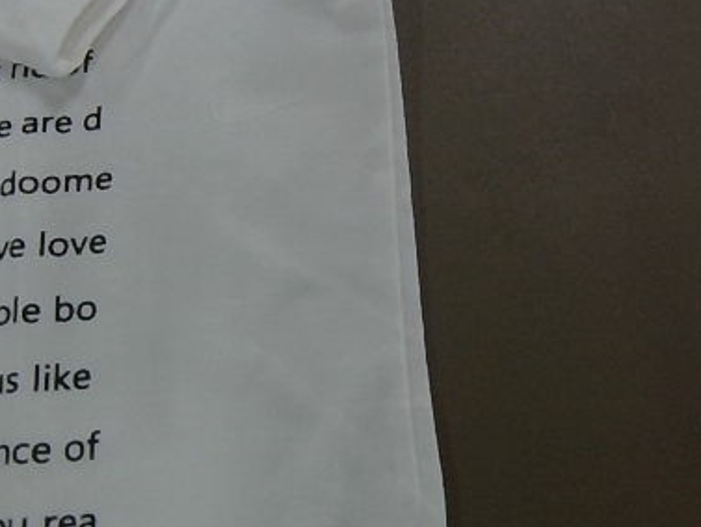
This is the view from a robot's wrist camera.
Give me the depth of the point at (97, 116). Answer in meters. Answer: 0.304
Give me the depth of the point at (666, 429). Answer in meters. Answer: 0.258
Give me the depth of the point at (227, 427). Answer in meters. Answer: 0.269
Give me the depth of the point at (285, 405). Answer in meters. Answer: 0.269
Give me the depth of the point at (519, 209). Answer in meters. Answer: 0.282
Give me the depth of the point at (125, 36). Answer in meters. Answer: 0.313
